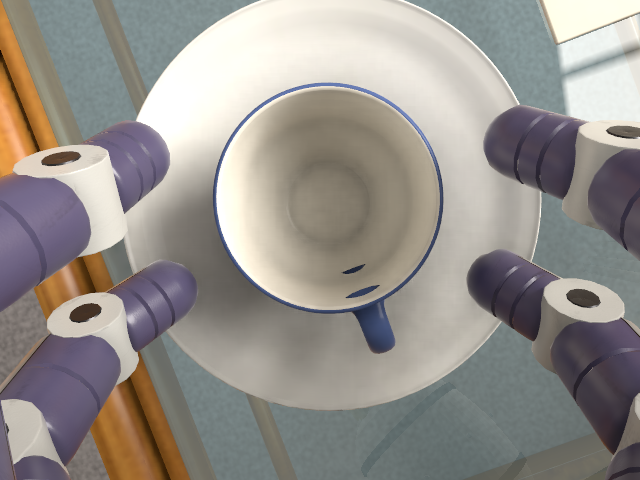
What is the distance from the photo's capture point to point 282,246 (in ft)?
0.79

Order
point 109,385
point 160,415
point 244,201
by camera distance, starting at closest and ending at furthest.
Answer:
1. point 109,385
2. point 244,201
3. point 160,415

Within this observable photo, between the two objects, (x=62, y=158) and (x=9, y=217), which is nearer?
(x=9, y=217)

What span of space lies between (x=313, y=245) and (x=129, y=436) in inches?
5.59

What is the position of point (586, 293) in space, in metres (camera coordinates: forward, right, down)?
(0.180, 0.093, 0.019)

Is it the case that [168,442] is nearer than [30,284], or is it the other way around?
[30,284]

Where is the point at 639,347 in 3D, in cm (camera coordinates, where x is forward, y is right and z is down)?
(15.6, 9.6, 3.2)

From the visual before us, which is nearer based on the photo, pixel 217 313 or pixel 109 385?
pixel 109 385

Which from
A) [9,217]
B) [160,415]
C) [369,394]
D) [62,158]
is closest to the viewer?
[9,217]

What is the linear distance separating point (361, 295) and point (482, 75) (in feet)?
0.40

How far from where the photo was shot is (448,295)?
25.5cm

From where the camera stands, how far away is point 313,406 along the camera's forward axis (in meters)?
0.25

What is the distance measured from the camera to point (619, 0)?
254mm

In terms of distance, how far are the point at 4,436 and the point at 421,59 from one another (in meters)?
0.23

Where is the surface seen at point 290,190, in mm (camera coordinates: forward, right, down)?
(251, -14, -24)

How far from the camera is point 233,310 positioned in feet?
0.85

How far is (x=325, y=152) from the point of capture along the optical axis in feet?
0.81

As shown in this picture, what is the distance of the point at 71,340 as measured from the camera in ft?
0.55

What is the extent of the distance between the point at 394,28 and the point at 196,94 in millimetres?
100

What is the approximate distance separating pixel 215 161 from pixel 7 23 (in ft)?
0.44

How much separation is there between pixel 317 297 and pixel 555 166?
0.10m

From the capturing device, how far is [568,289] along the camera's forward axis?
0.18 metres

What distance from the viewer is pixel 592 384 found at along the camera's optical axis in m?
0.15
